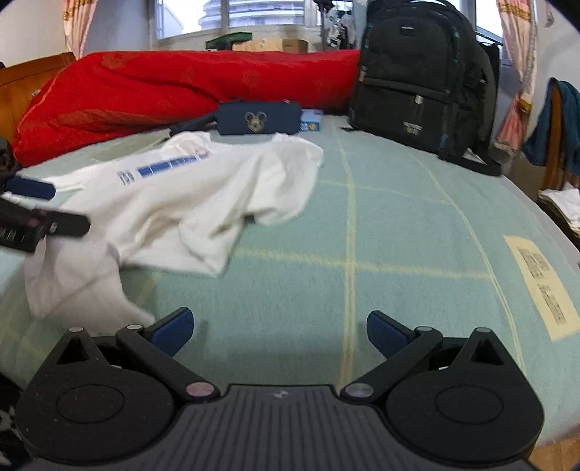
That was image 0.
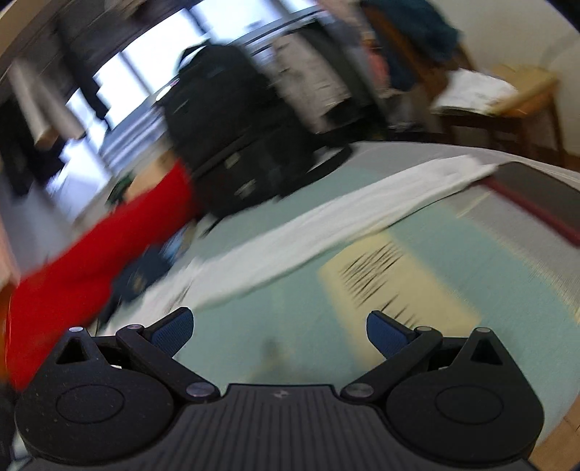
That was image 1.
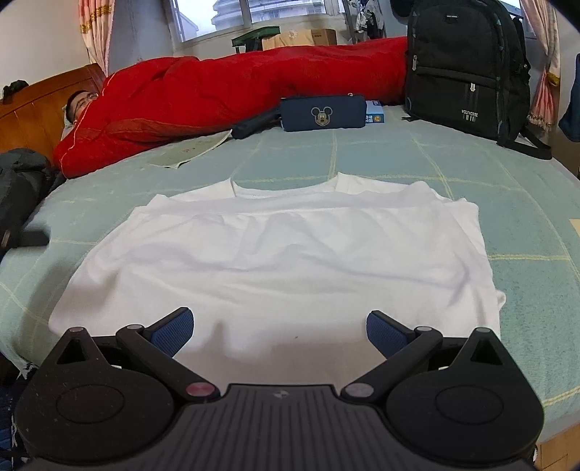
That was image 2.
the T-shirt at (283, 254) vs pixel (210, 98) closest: T-shirt at (283, 254)
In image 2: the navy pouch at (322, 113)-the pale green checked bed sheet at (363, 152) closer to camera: pale green checked bed sheet
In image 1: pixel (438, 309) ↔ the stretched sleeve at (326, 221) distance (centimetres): 19.5
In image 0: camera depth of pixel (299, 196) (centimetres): 28.2
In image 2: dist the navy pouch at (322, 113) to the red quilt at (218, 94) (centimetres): 34.6
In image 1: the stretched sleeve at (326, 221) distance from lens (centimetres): 32.9
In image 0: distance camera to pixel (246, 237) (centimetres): 24.5
